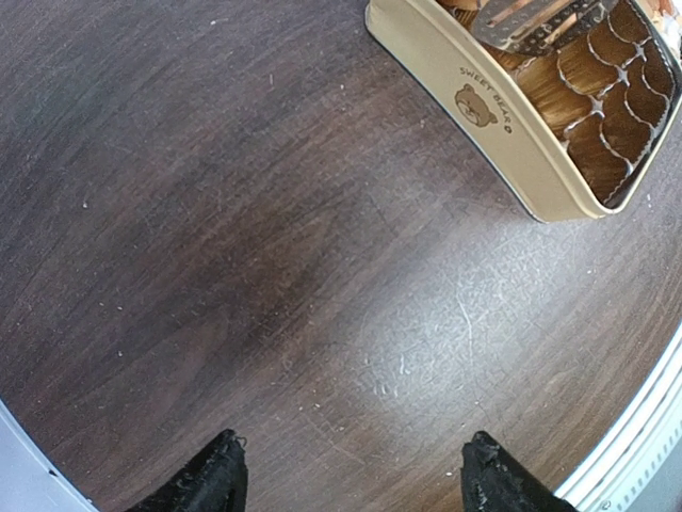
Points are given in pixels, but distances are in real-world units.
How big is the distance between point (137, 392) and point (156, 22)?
221 millimetres

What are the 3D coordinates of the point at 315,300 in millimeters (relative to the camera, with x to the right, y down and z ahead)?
(-18, 17, 184)

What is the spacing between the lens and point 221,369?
7.00 inches

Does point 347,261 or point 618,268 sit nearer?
point 347,261

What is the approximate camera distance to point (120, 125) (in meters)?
0.16

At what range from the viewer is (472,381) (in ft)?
0.66

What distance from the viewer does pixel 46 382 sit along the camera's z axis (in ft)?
0.52

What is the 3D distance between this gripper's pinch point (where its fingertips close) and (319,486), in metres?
0.12

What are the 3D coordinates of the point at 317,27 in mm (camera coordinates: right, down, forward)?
(-20, -142, 179)

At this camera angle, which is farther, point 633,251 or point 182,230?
point 633,251

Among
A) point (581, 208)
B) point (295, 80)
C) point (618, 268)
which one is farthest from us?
point (618, 268)

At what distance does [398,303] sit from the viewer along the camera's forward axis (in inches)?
7.52

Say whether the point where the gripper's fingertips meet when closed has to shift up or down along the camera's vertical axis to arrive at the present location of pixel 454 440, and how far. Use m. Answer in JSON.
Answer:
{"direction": "down", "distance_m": 0.054}

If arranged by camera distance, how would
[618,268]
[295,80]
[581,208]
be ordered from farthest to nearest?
[618,268] > [295,80] > [581,208]

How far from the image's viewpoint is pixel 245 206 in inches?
6.99

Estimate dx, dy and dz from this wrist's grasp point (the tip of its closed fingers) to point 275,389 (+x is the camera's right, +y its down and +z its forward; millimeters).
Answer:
(-41, 13, 89)

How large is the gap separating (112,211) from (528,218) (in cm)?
24.3

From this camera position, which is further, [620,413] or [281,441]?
[620,413]

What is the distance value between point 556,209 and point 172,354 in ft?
0.74

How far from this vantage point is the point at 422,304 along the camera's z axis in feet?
0.63

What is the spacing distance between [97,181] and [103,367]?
0.10m

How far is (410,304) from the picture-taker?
192 millimetres

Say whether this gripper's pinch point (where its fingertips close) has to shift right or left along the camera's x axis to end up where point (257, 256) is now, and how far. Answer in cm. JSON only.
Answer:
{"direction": "left", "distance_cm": 4.9}

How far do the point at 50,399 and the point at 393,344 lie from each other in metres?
0.22

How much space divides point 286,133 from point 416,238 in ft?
0.29

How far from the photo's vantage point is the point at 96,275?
16.5 cm

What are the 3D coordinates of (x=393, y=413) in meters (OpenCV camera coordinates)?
(0.025, 0.083, 0.193)
